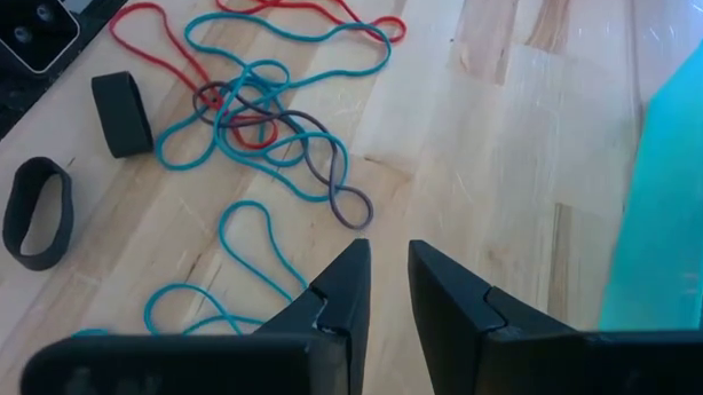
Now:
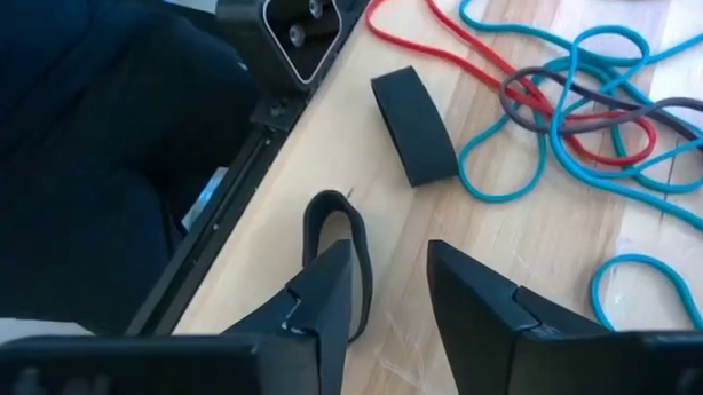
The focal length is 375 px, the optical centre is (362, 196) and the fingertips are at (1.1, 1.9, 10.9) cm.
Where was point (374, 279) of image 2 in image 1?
[77, 218]
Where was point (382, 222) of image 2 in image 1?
[94, 182]
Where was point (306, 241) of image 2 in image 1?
[14, 193]
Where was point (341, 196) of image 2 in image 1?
[51, 161]
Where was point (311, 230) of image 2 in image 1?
[21, 185]
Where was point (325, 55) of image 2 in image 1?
[61, 53]
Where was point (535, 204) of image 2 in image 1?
[203, 171]
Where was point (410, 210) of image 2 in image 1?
[117, 174]
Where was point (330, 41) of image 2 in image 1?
[66, 42]
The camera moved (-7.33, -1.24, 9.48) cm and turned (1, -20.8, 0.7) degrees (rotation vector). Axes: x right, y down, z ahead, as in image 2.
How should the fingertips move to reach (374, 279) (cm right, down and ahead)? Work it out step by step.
Match in image 1: (77, 218)
Lens distortion: small
Corrected for the turn = (77, 218) rotated by (-1, 20.8, -0.7) degrees = (251, 222)
Disparity in x = 251 - 374 = -123 px
Pixels from centre = 251 - 362 = -111 px
Depth = (focal length * move right - pixels from centre * move ahead) / disparity = (375 * (-7.33) - (-111) * 9.48) / (-123) = (-2748.75 - (-1052.28)) / (-123) = -1696.47 / (-123) = 13.8 cm
Right of the camera = (x - centre x) * depth / focal length = (374 - 362) * 13.8 / 375 = 0.4 cm
Down from the camera = (y - centre y) * depth / focal length = (279 - 196) * 13.8 / 375 = 3.1 cm
From the fingertips = (right, down, depth) - fingertips = (0.4, 3.1, 13.8) - (1.1, 1.9, 10.9) = (-0.7, 1.2, 2.9) cm
Between the fingers? no
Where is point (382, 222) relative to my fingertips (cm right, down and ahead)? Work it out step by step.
Match in image 1: (94, 182)
Lens distortion: small
Corrected for the turn = (94, 182) rotated by (-1, 20.8, -0.7) degrees = (263, 192)
Disparity in x = 263 - 382 = -119 px
Pixels from centre = 263 - 362 = -99 px
Depth = (focal length * move right - pixels from centre * move ahead) / disparity = (375 * (-7.33) - (-99) * 9.48) / (-119) = (-2748.75 - (-938.52)) / (-119) = -1810.23 / (-119) = 15.2 cm
Right of the camera = (x - centre x) * depth / focal length = (382 - 362) * 15.2 / 375 = 0.8 cm
Down from the camera = (y - centre y) * depth / focal length = (222 - 196) * 15.2 / 375 = 1.1 cm
From the fingertips = (right, down, depth) - fingertips = (0.8, 1.1, 15.2) - (1.1, 1.9, 10.9) = (-0.3, -0.8, 4.3) cm
Between the fingers? no
